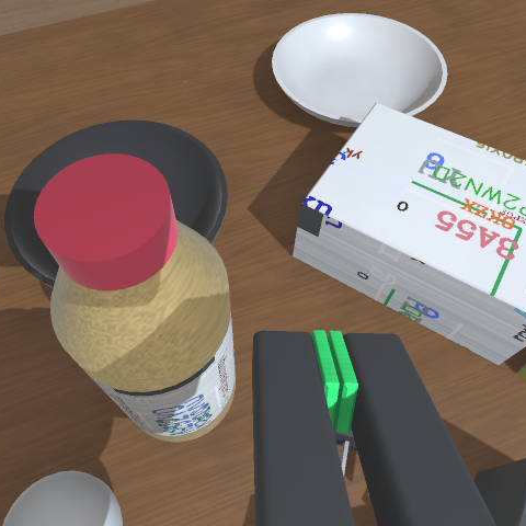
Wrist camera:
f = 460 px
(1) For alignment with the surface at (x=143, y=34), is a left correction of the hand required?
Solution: Yes
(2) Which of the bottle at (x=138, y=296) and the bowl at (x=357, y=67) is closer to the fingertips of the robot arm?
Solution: The bottle
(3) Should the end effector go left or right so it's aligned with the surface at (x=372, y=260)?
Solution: Right
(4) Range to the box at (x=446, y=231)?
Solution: 0.201 metres
